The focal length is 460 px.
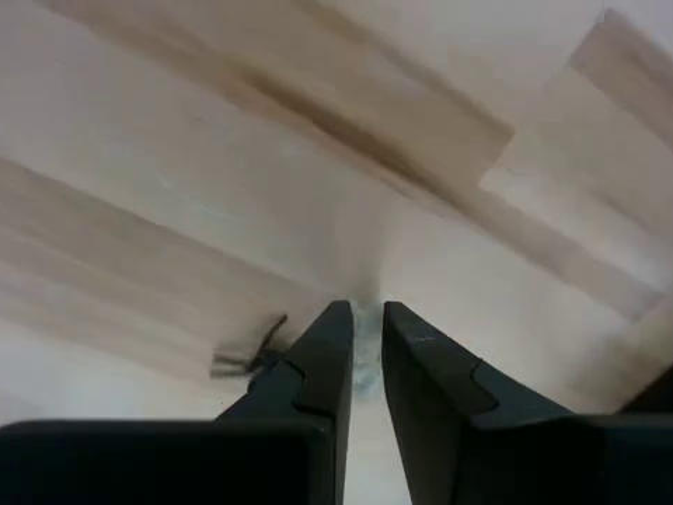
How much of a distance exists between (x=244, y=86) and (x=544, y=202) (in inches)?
2.87

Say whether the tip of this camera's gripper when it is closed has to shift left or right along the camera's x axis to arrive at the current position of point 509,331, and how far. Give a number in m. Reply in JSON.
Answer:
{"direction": "right", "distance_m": 0.038}

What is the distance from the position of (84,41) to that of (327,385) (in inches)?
3.03

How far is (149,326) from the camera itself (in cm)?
11.7

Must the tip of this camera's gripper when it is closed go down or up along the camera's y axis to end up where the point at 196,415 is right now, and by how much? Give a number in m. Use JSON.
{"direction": "down", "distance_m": 0.031}

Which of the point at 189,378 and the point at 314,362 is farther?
the point at 189,378

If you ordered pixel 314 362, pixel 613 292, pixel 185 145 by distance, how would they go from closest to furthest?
pixel 314 362
pixel 185 145
pixel 613 292

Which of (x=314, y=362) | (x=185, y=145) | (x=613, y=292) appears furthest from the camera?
(x=613, y=292)

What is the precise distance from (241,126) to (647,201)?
9.7cm

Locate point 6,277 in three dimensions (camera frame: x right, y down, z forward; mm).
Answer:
(-79, 6, 108)

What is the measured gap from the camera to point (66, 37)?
0.275 ft

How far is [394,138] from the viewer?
98 mm

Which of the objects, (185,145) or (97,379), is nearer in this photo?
(185,145)

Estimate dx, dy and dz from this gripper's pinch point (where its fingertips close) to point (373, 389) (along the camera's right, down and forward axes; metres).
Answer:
(0.001, 0.022, 0.023)

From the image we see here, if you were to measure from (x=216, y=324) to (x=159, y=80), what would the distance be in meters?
0.060

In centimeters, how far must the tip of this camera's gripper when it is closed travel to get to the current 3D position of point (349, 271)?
1.5

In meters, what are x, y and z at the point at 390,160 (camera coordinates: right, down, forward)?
(0.012, -0.020, 0.100)

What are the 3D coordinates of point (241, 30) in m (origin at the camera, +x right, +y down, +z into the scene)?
(-0.018, -0.042, 0.086)

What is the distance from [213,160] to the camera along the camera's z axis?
0.320 ft

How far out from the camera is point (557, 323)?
0.127 m

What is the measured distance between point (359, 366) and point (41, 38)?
0.105 meters

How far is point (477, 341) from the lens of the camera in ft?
0.420

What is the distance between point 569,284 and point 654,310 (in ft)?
0.095

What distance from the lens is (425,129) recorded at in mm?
97

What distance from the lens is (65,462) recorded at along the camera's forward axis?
0.118 feet

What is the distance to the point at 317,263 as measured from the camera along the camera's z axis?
112 mm

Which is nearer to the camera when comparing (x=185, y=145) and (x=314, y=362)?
(x=314, y=362)
